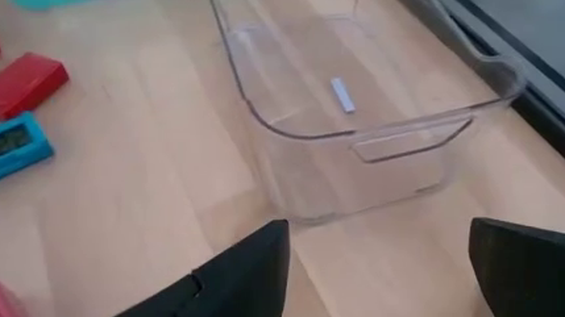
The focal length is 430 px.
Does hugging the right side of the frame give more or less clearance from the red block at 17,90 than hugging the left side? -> More
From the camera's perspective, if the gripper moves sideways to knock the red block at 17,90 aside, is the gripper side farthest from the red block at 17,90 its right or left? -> Right
